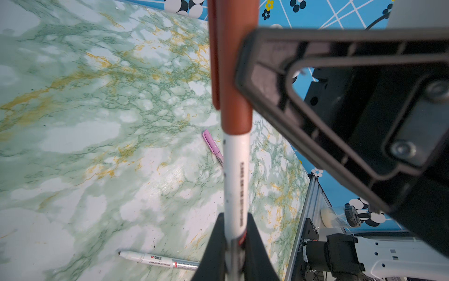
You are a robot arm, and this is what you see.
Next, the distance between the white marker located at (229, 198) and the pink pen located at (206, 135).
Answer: 30.3 cm
